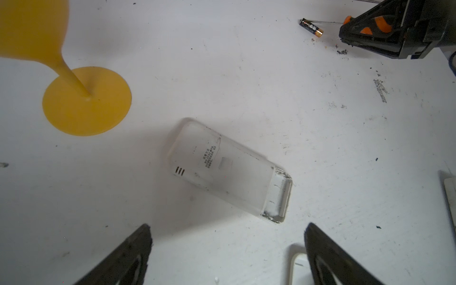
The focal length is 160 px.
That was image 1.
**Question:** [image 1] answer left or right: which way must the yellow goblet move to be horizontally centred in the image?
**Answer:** Right

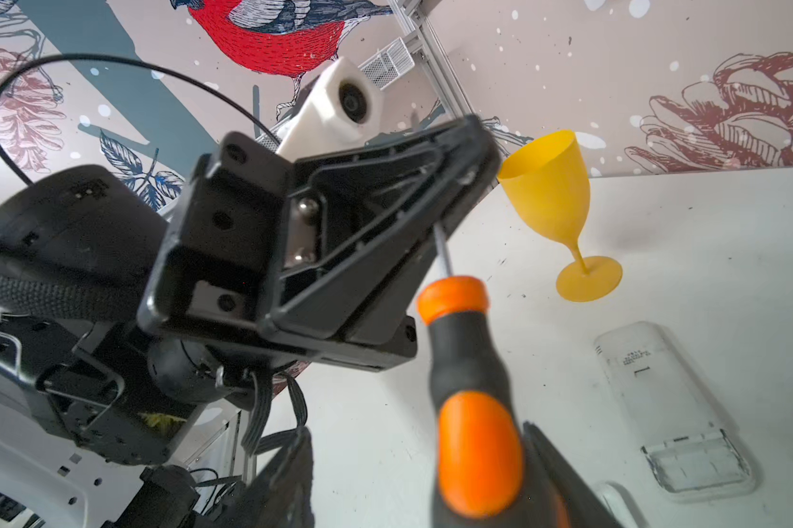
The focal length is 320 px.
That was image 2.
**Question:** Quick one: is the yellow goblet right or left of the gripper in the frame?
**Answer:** Right

